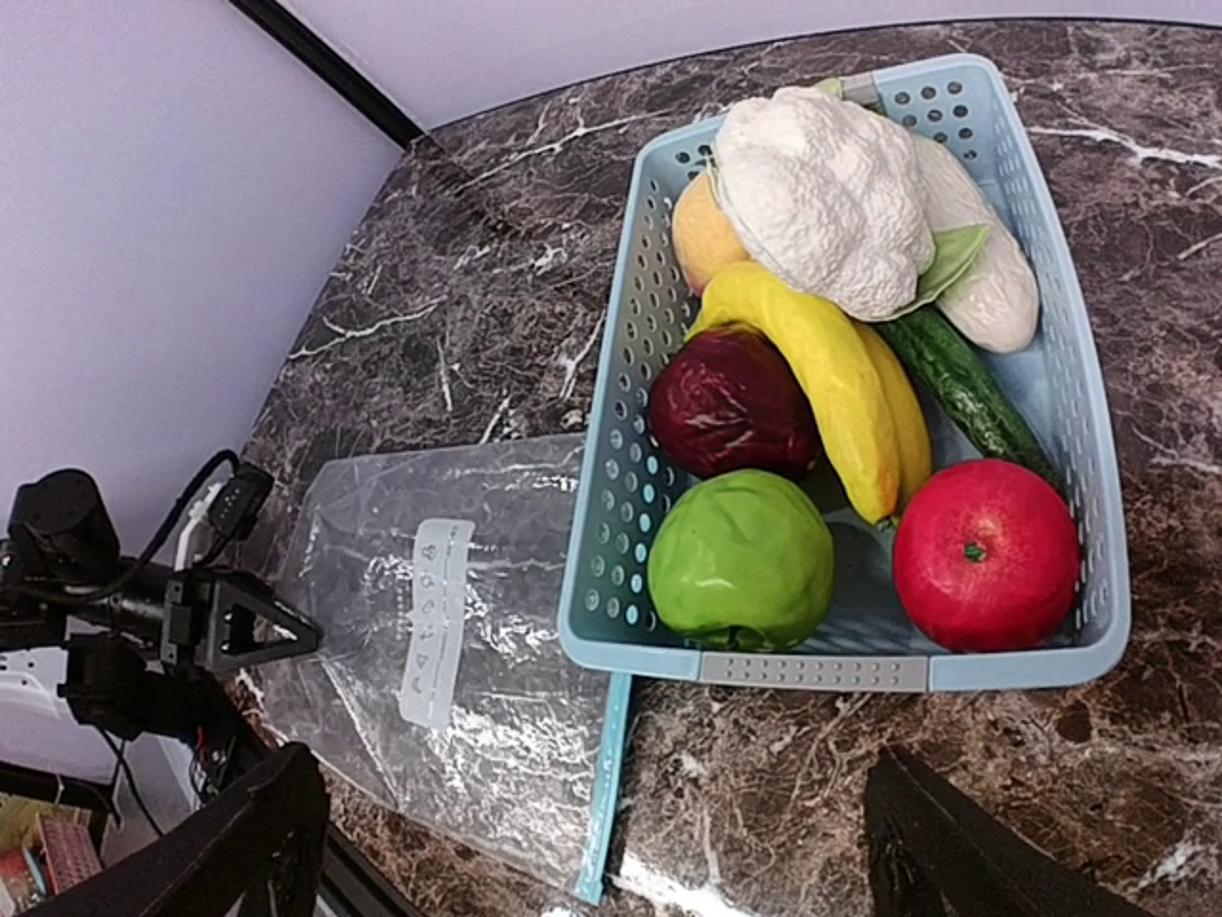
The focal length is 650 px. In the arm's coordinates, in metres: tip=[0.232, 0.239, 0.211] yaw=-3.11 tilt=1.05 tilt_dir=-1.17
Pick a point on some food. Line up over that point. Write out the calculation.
Food: at (986, 562)
Going straight down, the gripper lands at: (850, 769)
Error right in the picture ≈ 0.069 m
Error up in the picture ≈ 0.060 m
Picture right, in the arm's axes = (cos(yaw), sin(yaw)) = (cos(-3.11), sin(-3.11)) = (-1.000, -0.032)
Picture up, in the arm's axes = (-sin(yaw), cos(yaw)) = (0.032, -1.000)
Move = error right * picture right + error up * picture up = 0.069 * (-1.000, -0.032) + 0.060 * (0.032, -1.000) = (-0.067, -0.062) m
New position = tip + move = (0.232, 0.239) + (-0.067, -0.062) = (0.165, 0.177) m
Length of the move = sqrt((-0.067)^2 + (-0.062)^2) = 0.091 m
Already lined up (within 0.02 m)? 0.091 >= 0.02, so no
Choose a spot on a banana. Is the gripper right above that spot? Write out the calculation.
Banana: at (821, 344)
Going straight down, the gripper lands at: (850, 769)
Error right in the picture ≈ 0.027 m (as if seen from straight overhead; perspective puts the point's pixel left of the landing spot)
Error up in the picture ≈ 0.164 m
Picture right, in the arm's axes = (cos(yaw), sin(yaw)) = (cos(-3.11), sin(-3.11)) = (-1.000, -0.032)
Picture up, in the arm's axes = (-sin(yaw), cos(yaw)) = (0.032, -1.000)
Move = error right * picture right + error up * picture up = 0.027 * (-1.000, -0.032) + 0.164 * (0.032, -1.000) = (-0.022, -0.165) m
New position = tip + move = (0.232, 0.239) + (-0.022, -0.165) = (0.210, 0.074) m
Length of the move = sqrt((-0.022)^2 + (-0.165)^2) = 0.166 m
Lined up (within 0.02 m)? 0.166 >= 0.02, so no
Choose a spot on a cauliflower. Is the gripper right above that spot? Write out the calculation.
Cauliflower: at (816, 176)
Going straight down, the gripper lands at: (850, 769)
Error right in the picture ≈ 0.051 m (as if seen from straight overhead; perspective puts the point's pixel left of the landing spot)
Error up in the picture ≈ 0.196 m
Picture right, in the arm's axes = (cos(yaw), sin(yaw)) = (cos(-3.11), sin(-3.11)) = (-1.000, -0.032)
Picture up, in the arm's axes = (-sin(yaw), cos(yaw)) = (0.032, -1.000)
Move = error right * picture right + error up * picture up = 0.051 * (-1.000, -0.032) + 0.196 * (0.032, -1.000) = (-0.045, -0.198) m
New position = tip + move = (0.232, 0.239) + (-0.045, -0.198) = (0.187, 0.041) m
Length of the move = sqrt((-0.045)^2 + (-0.198)^2) = 0.203 m
Lined up (within 0.02 m)? 0.203 >= 0.02, so no
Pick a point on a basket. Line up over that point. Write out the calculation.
Basket: at (951, 100)
Going straight down, the gripper lands at: (850, 769)
Error right in the picture ≈ 0.135 m
Error up in the picture ≈ 0.294 m
Picture right, in the arm's axes = (cos(yaw), sin(yaw)) = (cos(-3.11), sin(-3.11)) = (-1.000, -0.032)
Picture up, in the arm's axes = (-sin(yaw), cos(yaw)) = (0.032, -1.000)
Move = error right * picture right + error up * picture up = 0.135 * (-1.000, -0.032) + 0.294 * (0.032, -1.000) = (-0.126, -0.298) m
New position = tip + move = (0.232, 0.239) + (-0.126, -0.298) = (0.106, -0.059) m
Length of the move = sqrt((-0.126)^2 + (-0.298)^2) = 0.324 m
Already lined up (within 0.02 m)? 0.324 >= 0.02, so no
